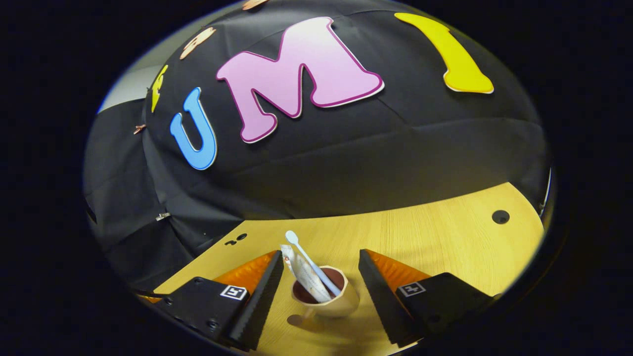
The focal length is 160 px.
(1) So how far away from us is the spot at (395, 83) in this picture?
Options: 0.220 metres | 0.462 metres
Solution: 0.220 metres
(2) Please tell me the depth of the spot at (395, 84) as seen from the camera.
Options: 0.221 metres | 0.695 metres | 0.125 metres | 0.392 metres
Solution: 0.221 metres
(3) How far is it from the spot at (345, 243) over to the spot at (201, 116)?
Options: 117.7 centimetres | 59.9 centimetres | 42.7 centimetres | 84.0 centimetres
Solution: 59.9 centimetres
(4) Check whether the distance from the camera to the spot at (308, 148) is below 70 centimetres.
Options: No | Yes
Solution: Yes
